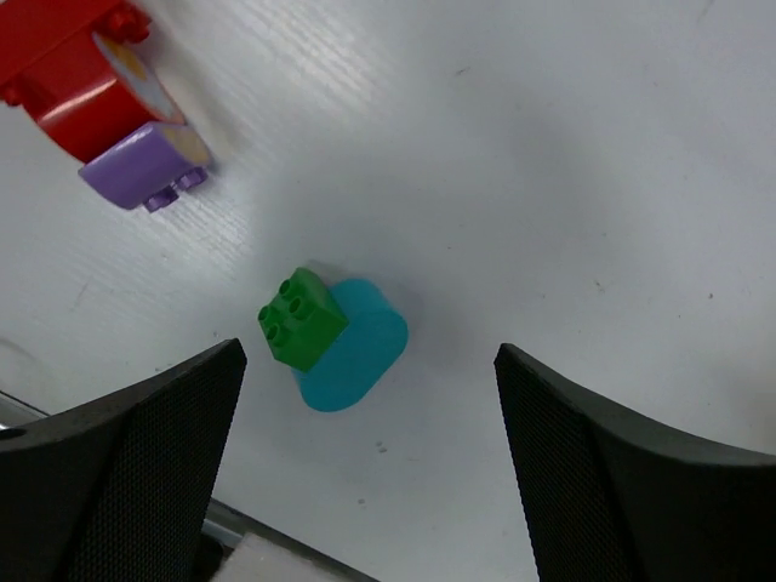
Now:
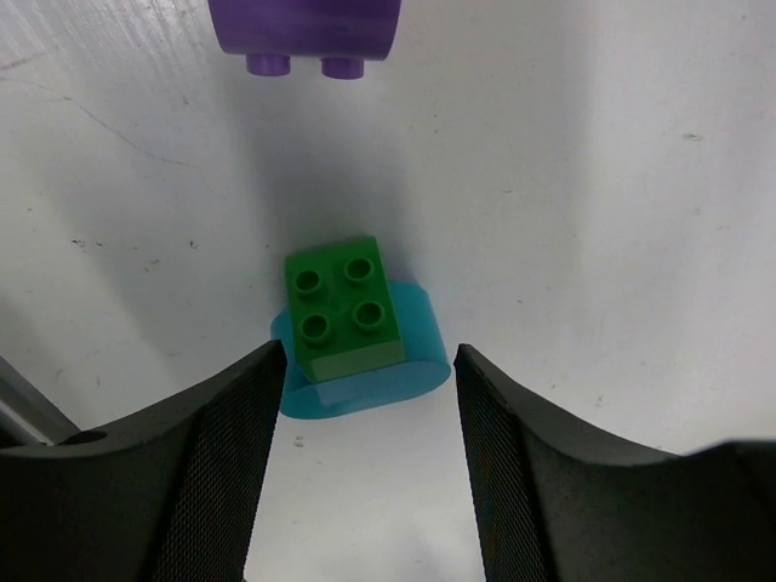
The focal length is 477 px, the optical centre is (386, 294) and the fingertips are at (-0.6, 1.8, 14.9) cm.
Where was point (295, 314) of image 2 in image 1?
[267, 331]
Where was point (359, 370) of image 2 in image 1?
[324, 343]
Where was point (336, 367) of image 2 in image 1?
[305, 351]
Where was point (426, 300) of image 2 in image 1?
[368, 284]
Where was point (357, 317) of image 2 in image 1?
[289, 311]
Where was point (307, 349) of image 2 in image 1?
[277, 348]
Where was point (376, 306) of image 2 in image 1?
[298, 298]
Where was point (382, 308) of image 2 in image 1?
[300, 297]
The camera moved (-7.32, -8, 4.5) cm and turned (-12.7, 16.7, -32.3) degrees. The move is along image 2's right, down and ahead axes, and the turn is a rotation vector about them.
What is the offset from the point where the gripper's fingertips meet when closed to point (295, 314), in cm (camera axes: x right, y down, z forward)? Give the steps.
Same point in image 1: (267, 331)
Lens distortion: small
With the camera's turn undone = (267, 331) rotated by (12.7, -16.7, 32.3) degrees = (135, 104)
Shift in y = 104 - 314 = -210 px
Pixels from centre = 104 - 294 = -190 px
Depth = (focal length × move down - pixels from centre × move ahead) / shift = (477 × (-8) - (-190) × 4.5) / (-210) = (-3816 - (-855)) / (-210) = -2961 / (-210) = 14.1 cm
Right of the camera = (x - centre x) × depth / focal length = (295 - 386) × 14.1 / 477 = -2.7 cm
Down from the camera = (y - centre y) × depth / focal length = (314 - 294) × 14.1 / 477 = 0.6 cm
Offset = (right, down, depth) - fingertips = (-2.7, 0.6, 14.1) - (-0.6, 1.8, 14.9) = (-2.1, -1.2, -0.8) cm
Between the fingers? maybe
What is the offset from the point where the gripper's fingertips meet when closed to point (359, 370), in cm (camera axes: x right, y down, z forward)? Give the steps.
Same point in image 1: (324, 343)
Lens distortion: small
With the camera's turn undone = (324, 343) rotated by (12.7, -16.7, 32.3) degrees = (190, 155)
Shift in y = 155 - 370 = -215 px
Pixels from centre = 155 - 294 = -139 px
Depth = (focal length × move down - pixels from centre × move ahead) / shift = (477 × (-8) - (-139) × 4.5) / (-215) = (-3816 - (-625.5)) / (-215) = -3190.5 / (-215) = 14.8 cm
Right of the camera = (x - centre x) × depth / focal length = (359 - 386) × 14.8 / 477 = -0.8 cm
Down from the camera = (y - centre y) × depth / focal length = (370 - 294) × 14.8 / 477 = 2.4 cm
Offset = (right, down, depth) - fingertips = (-0.8, 2.4, 14.8) - (-0.6, 1.8, 14.9) = (-0.2, 0.6, -0.1) cm
Between the fingers? yes
